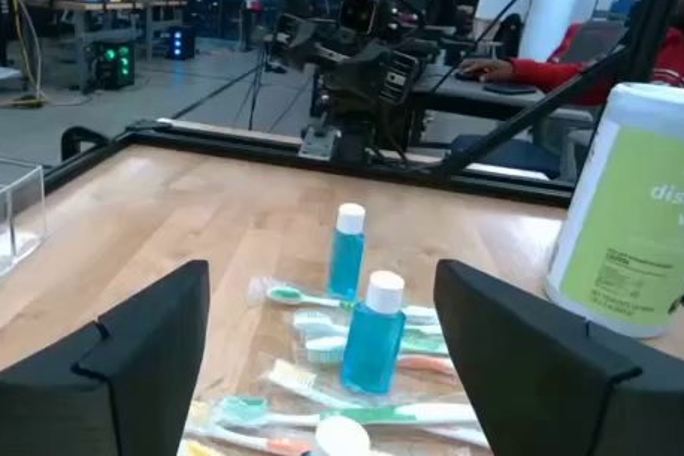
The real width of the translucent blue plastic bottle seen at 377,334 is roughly 33 mm.
